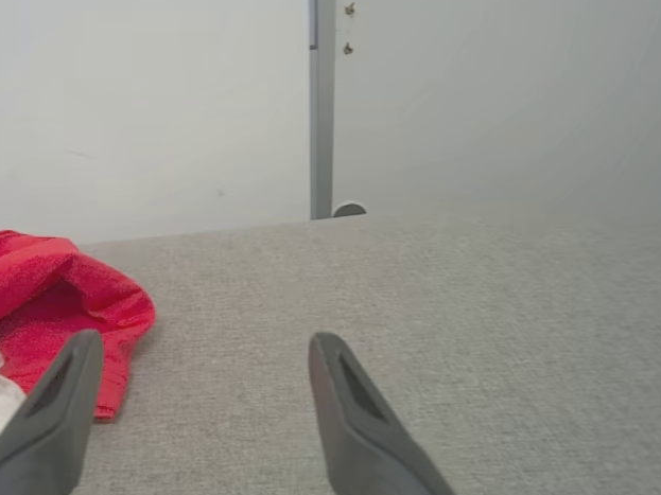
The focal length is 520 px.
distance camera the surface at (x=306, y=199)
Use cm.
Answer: The surface at (x=306, y=199) sits about 59.4 cm away.
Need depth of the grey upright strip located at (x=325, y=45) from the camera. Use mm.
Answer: It's 565 mm away.
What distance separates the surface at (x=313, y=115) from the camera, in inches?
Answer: About 22.3 in.
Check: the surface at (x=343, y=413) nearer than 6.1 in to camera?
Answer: Yep
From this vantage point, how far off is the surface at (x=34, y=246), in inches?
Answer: It's about 8.7 in away.
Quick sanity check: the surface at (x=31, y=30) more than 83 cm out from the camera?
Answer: Nope
